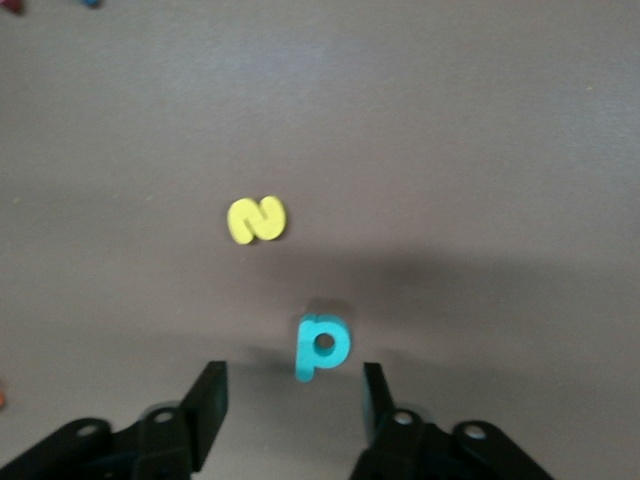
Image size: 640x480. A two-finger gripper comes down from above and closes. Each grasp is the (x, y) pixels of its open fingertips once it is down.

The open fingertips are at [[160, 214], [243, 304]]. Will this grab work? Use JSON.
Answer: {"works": false, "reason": "misses"}

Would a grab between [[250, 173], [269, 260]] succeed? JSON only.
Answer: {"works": true}

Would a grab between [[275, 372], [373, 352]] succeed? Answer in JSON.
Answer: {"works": true}

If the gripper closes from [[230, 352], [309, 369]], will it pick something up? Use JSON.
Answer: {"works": false, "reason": "finger_hits_object"}

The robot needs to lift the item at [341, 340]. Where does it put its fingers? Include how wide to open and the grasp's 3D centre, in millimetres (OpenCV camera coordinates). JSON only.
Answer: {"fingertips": [[276, 340], [368, 351]], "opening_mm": 45, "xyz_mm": [0, 51, 188]}

